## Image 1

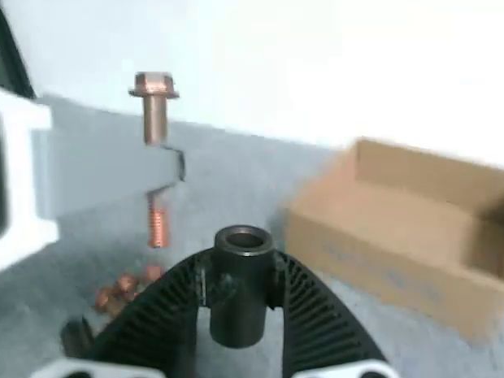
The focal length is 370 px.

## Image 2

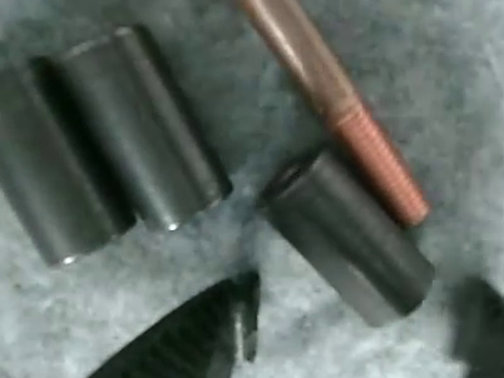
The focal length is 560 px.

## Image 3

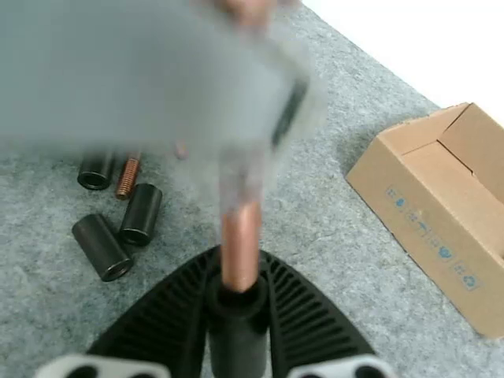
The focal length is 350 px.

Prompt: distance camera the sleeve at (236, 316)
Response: 10 cm.

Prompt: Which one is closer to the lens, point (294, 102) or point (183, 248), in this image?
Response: Point (294, 102).

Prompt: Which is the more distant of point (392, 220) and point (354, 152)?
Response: Point (354, 152).

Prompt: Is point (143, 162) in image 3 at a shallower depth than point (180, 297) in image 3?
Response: No.

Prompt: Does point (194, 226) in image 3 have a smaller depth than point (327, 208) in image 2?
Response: No.

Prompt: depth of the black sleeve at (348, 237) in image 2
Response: 10 cm.

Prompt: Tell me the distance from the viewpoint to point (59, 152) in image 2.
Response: 10 cm.

